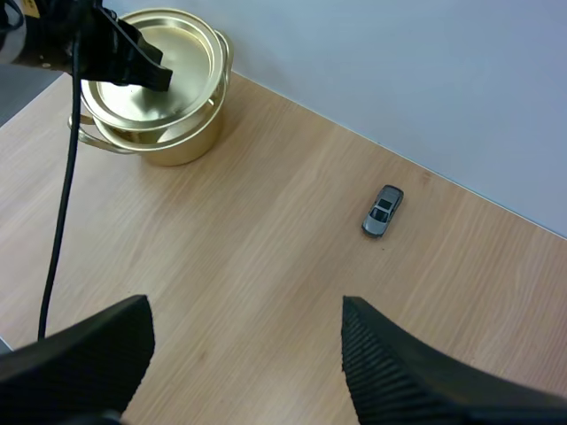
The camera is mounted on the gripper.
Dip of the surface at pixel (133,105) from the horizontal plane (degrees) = 11
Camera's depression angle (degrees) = 66
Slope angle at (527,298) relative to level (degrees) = 0
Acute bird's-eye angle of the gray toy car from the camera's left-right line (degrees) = 58
